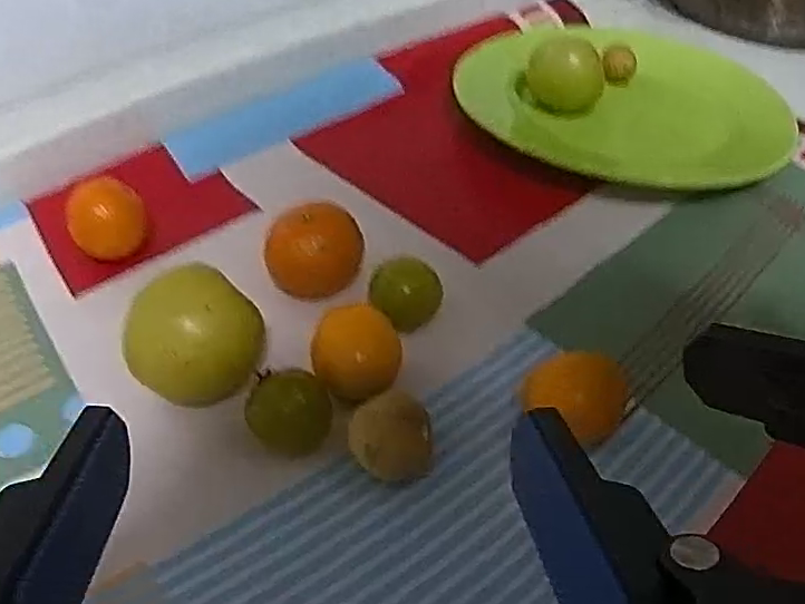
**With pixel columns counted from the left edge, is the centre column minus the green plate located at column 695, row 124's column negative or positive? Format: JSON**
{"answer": "negative"}

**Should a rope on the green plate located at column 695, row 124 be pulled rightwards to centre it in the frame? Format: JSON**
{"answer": "no"}

